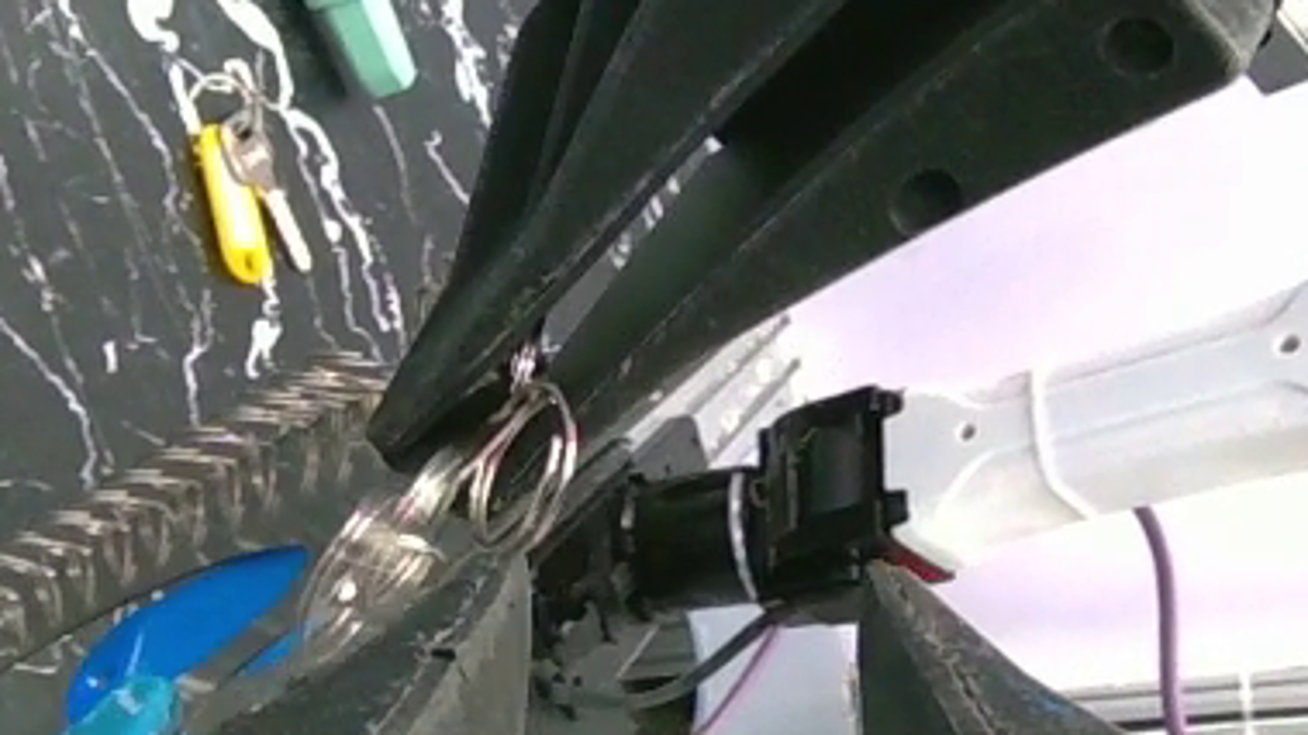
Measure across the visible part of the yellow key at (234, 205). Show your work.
Physical span ≈ 5.0 cm
Edges: (216, 124), (252, 285)
Apparent span = √((252 - 216)² + (285 - 124)²) = 165 px
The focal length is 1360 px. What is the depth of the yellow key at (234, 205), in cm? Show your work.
Depth = focal length × physical span / apparent span = 1360 × 5.0 / 165 = 41.2 cm
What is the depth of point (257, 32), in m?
0.44
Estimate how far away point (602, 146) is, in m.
0.17
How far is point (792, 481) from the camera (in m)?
0.56
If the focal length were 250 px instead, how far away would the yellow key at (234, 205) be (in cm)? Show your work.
Depth = focal length × physical span / apparent span = 250 × 5.0 / 165 = 7.6 cm
